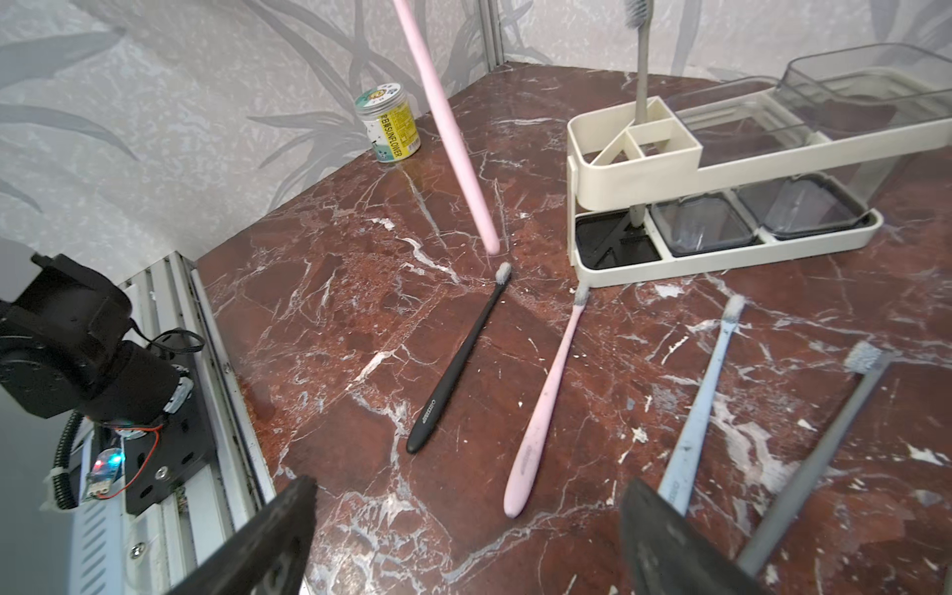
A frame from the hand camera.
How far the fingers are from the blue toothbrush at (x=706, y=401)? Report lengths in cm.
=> It's 20.6 centimeters.
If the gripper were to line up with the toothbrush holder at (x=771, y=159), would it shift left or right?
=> Easy: right.
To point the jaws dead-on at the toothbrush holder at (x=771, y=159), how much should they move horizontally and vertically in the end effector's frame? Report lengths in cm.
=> Move 20.1 centimeters right and 6.7 centimeters up.
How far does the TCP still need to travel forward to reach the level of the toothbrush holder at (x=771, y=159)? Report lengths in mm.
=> 175 millimeters forward.
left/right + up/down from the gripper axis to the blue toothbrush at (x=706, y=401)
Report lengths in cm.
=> Go 16.0 centimeters right and 6.8 centimeters down.
